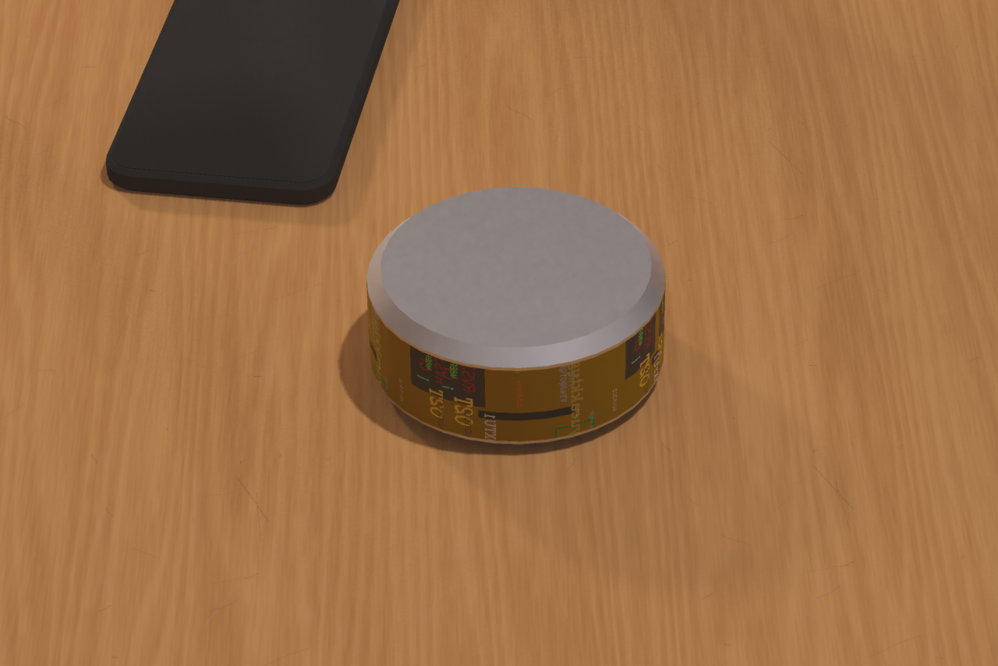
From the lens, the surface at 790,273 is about 41.3 inches away.
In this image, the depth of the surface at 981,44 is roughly 45.1 inches.
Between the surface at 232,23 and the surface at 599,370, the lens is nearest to the surface at 599,370.
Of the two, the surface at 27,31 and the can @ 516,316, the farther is the surface at 27,31.
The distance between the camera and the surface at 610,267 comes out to 39.1 inches.
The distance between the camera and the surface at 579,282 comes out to 38.9 inches.
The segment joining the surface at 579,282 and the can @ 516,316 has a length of 0.9 inches.
